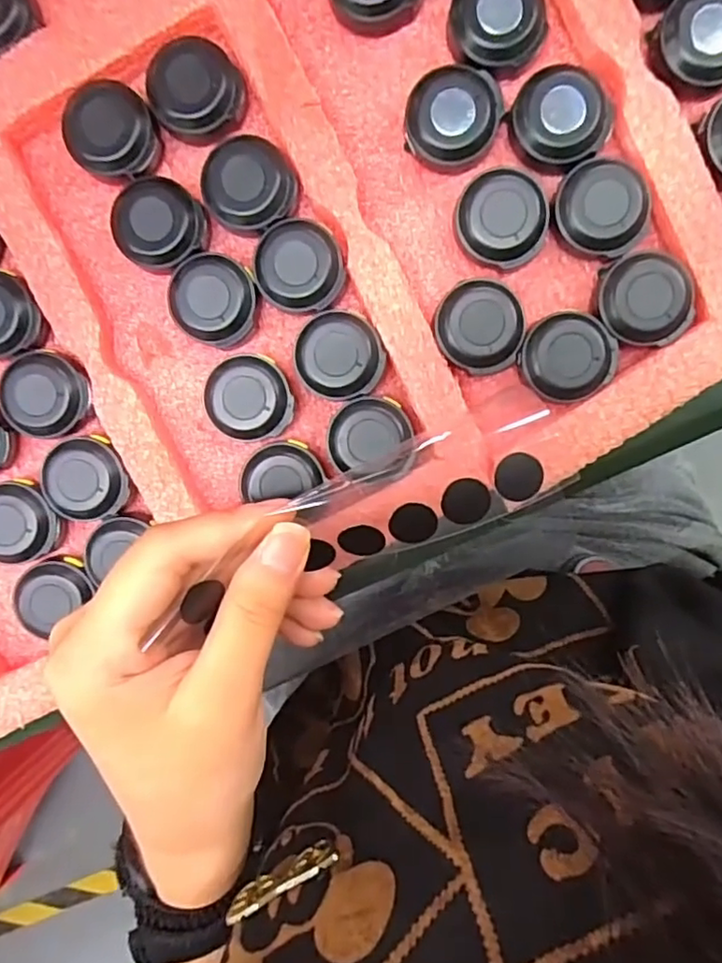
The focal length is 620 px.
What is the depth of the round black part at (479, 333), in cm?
20.6
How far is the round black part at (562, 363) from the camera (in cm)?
20.6
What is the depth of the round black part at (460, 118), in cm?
20.0
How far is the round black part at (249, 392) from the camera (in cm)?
21.3
